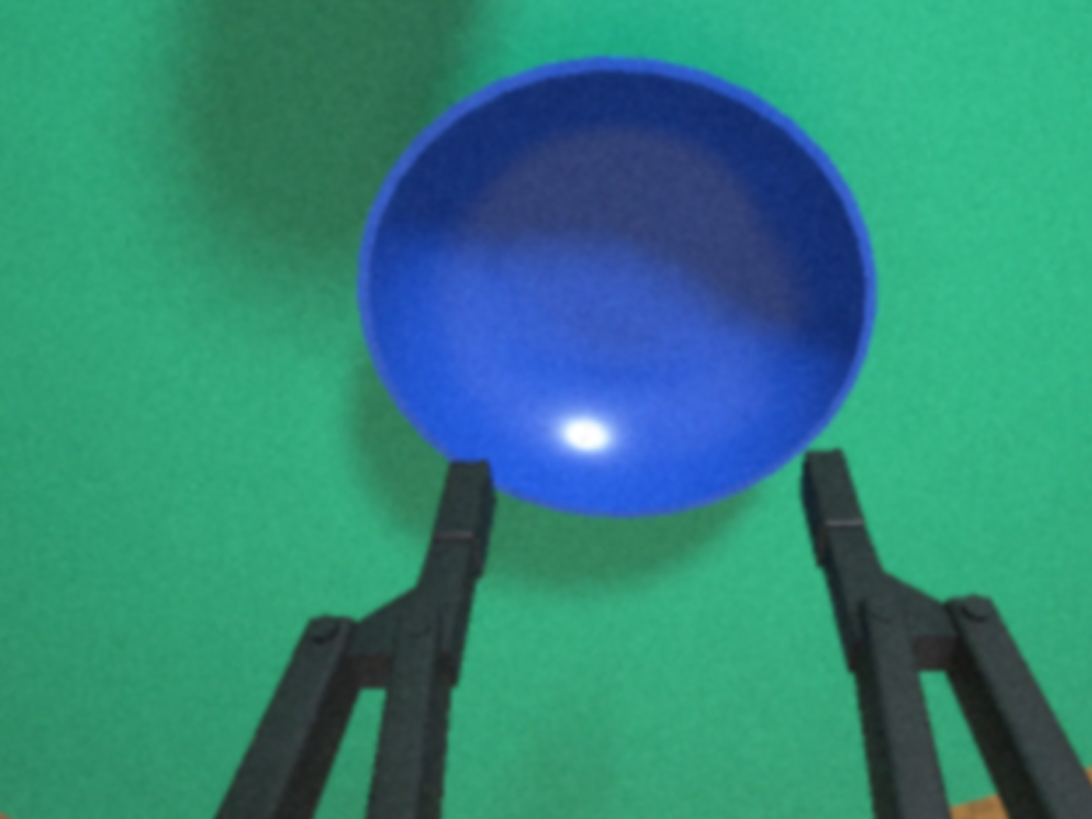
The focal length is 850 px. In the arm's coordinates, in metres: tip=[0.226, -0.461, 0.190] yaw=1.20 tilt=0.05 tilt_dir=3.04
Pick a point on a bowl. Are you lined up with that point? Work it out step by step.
Bowl: at (617, 285)
Spot straight below the gripper: (645, 242)
Gap right in the image: about -0.009 m
Gap up in the image: about -0.015 m
Image right, in the arm's axes = (cos(yaw), sin(yaw)) = (cos(1.20), sin(1.20)) = (0.362, 0.932)
Image up, in the arm's axes = (-sin(yaw), cos(yaw)) = (-0.932, 0.362)
Move = gap right * image right + gap up * image up = -0.009 * (0.362, 0.932) + (-0.015) * (-0.932, 0.362) = (0.011, -0.014) m
Goal = tip + move = (0.226, -0.461) + (0.011, -0.014) = (0.237, -0.475) m
Length of the move = sqrt(0.011^2 + (-0.014)^2) = 0.018 m
Lined up (within 0.02 m)? 0.018 < 0.02, so yes
